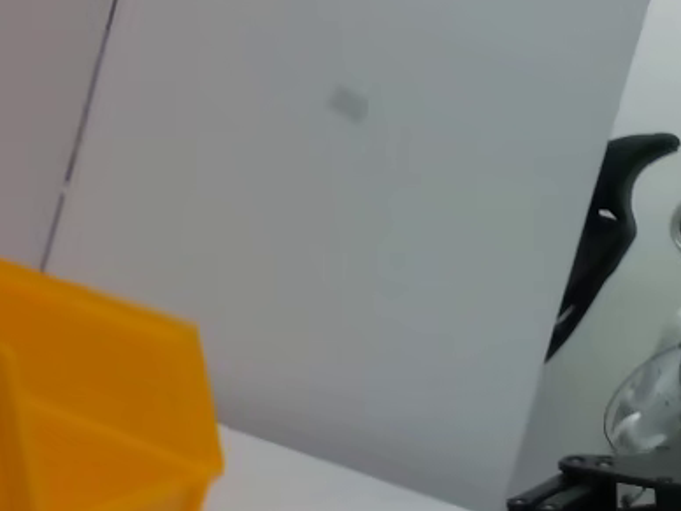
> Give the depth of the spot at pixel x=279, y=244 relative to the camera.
The depth of the spot at pixel x=279, y=244 is 852 mm.
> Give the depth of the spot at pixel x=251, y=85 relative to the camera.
The depth of the spot at pixel x=251, y=85 is 845 mm.
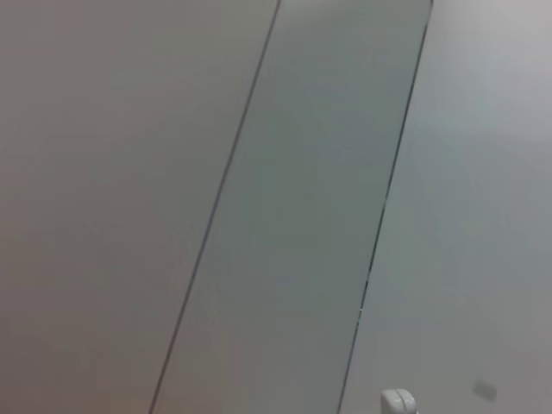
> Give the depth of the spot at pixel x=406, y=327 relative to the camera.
The depth of the spot at pixel x=406, y=327 is 816 mm.
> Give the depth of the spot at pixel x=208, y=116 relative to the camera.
The depth of the spot at pixel x=208, y=116 is 517 mm.
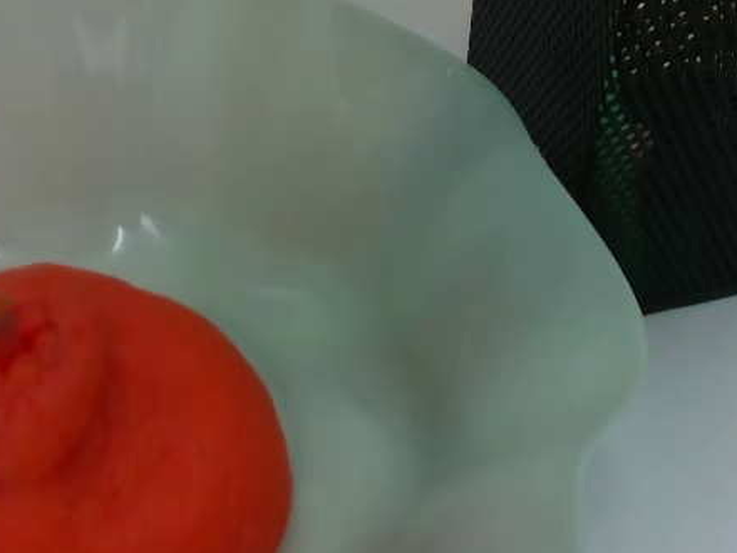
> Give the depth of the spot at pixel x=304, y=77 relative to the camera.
The depth of the spot at pixel x=304, y=77 is 246 mm.
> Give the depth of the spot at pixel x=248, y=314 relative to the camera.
The depth of the spot at pixel x=248, y=314 is 254 mm.
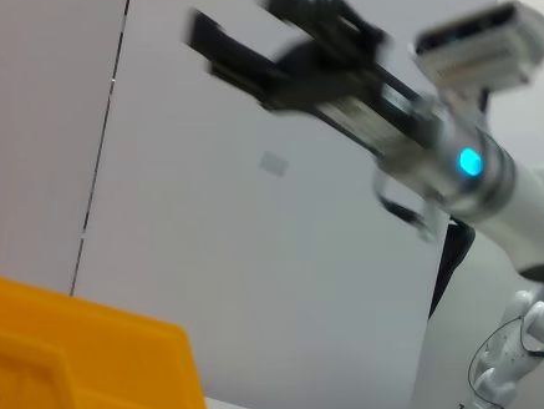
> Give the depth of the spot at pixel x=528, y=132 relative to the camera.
The depth of the spot at pixel x=528, y=132 is 2391 mm.
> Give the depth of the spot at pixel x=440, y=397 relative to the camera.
The depth of the spot at pixel x=440, y=397 is 2418 mm.
